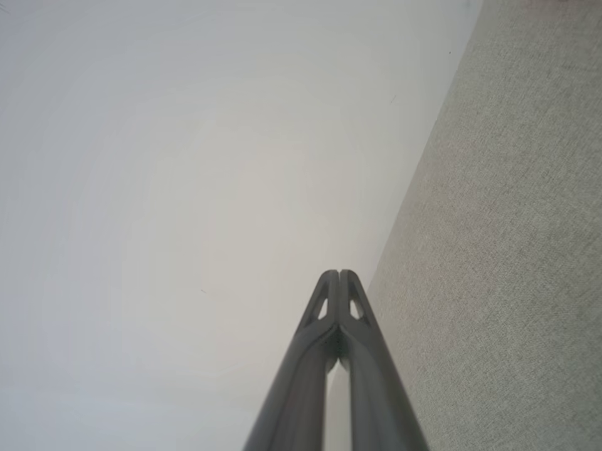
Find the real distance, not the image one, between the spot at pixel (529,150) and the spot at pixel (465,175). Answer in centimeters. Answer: 6.9cm
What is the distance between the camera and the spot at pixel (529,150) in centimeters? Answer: 17.7cm
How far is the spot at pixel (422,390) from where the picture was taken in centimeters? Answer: 25.3cm
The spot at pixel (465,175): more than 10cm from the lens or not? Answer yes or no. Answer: yes
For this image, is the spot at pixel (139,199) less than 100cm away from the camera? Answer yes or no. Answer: yes
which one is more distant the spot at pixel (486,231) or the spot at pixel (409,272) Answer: the spot at pixel (409,272)
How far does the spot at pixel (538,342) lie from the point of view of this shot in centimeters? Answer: 14.8cm
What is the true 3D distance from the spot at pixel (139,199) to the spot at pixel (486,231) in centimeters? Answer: 51.6cm
